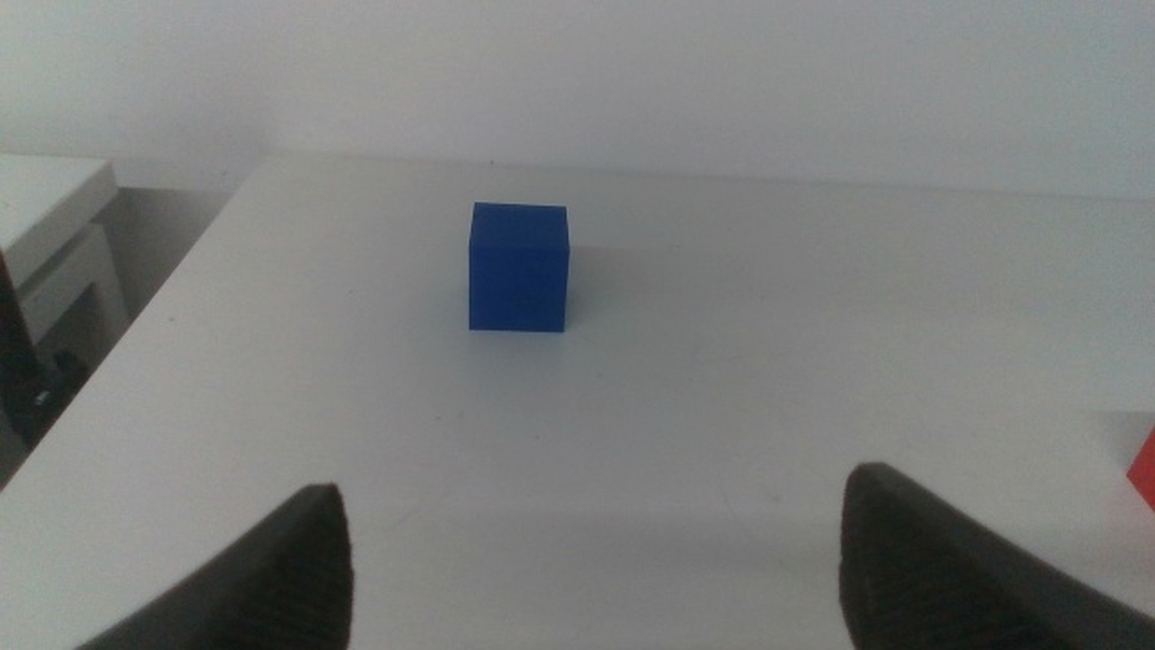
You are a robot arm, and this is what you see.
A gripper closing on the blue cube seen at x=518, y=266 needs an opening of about 0.05 meters.
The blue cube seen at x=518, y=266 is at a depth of 0.41 meters.
